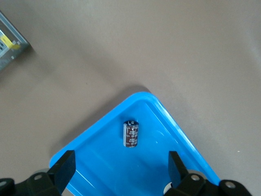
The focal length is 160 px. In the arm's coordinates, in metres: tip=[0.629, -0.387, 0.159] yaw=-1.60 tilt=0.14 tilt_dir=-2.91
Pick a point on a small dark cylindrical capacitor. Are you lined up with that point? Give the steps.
Small dark cylindrical capacitor: at (131, 134)
Spot straight below the gripper: (123, 113)
Offset right in the image ~ 0.014 m
Offset up in the image ~ -0.033 m
Image right, in the arm's axes = (cos(yaw), sin(yaw)) = (cos(-1.60), sin(-1.60)) = (-0.029, -1.000)
Image up, in the arm's axes = (-sin(yaw), cos(yaw)) = (1.000, -0.029)
Move = offset right * image right + offset up * image up = 0.014 * (-0.029, -1.000) + (-0.033) * (1.000, -0.029) = (-0.033, -0.013) m
New position = tip + move = (0.629, -0.387) + (-0.033, -0.013) = (0.596, -0.400) m
Length of the move = sqrt((-0.033)**2 + (-0.013)**2) = 0.035 m
Lined up (within 0.02 m)? 0.035 >= 0.02, so no
